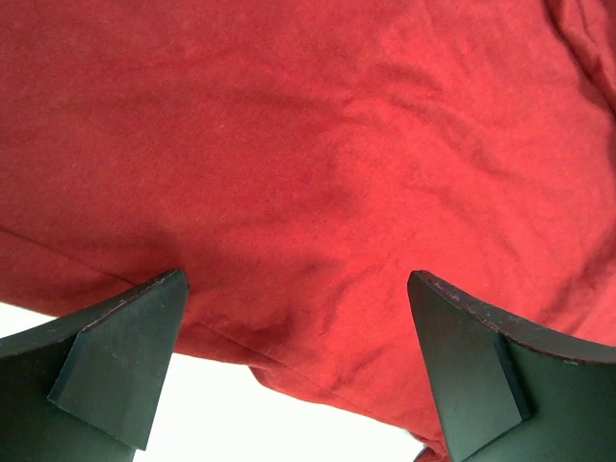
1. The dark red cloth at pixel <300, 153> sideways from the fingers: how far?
right by 0.2 centimetres
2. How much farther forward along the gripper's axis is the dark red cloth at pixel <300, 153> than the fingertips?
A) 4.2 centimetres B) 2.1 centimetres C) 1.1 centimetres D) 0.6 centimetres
A
